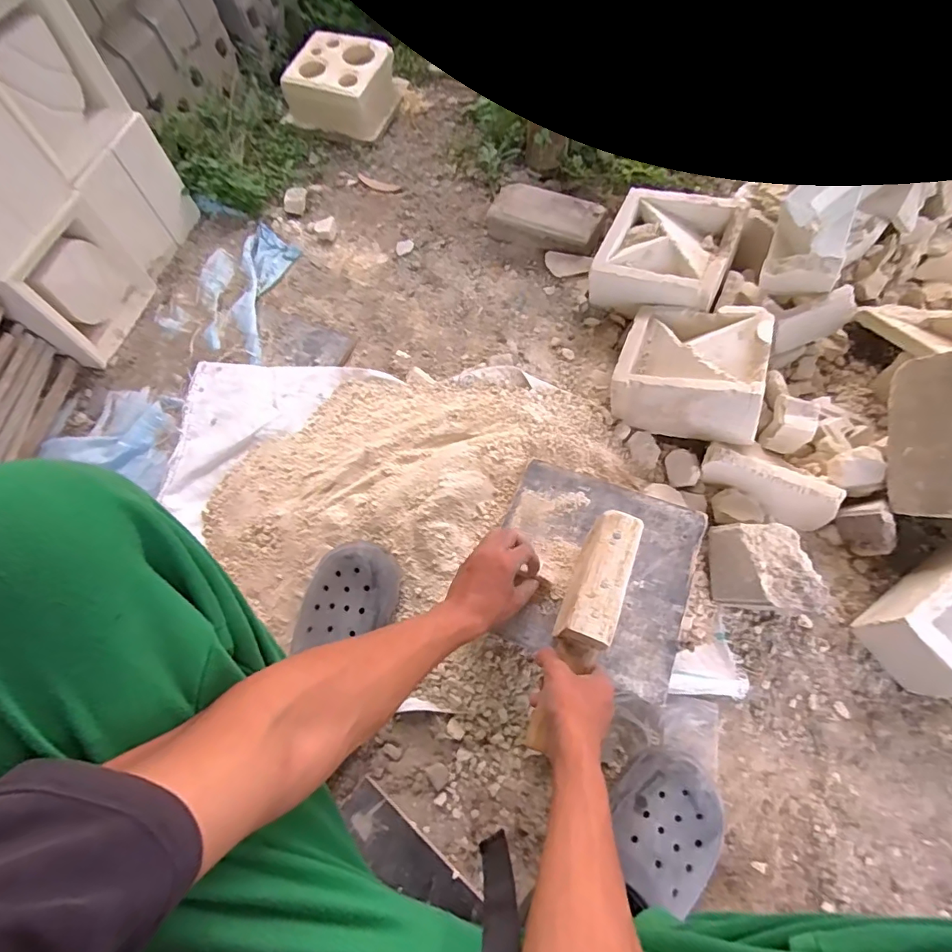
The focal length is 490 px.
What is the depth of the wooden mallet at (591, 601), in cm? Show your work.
Opposite edges: (622, 511), (570, 668)
Real size ≈ 17.1 cm
Size in the image = √((622 - 570)² + (668 - 511)²) = 165 px
Distance = focal length · real size / size in the image = 490 · 17.1 / 165 = 50.8 cm
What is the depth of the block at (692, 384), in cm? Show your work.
Opposite edges: (611, 378), (766, 377)
Real size ≈ 24.2 cm
Size in the image = √((766 - 611)² + (378 - 377)²) = 155 px
Distance = focal length · real size / size in the image = 490 · 24.2 / 155 = 76.5 cm
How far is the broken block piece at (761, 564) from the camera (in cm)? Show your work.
Opposite edges: (710, 588), (828, 589)
Real size ≈ 15.4 cm
Size in the image = √((828 - 710)² + (589 - 588)²) = 118 px
Distance = focal length · real size / size in the image = 490 · 15.4 / 118 = 63.9 cm
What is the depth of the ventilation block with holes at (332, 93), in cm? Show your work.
Opposite edges: (280, 86), (397, 86)
Real size ≈ 28.3 cm
Size in the image = 397 - 280 = 117 px
Distance = focal length · real size / size in the image = 490 · 28.3 / 117 = 118.5 cm
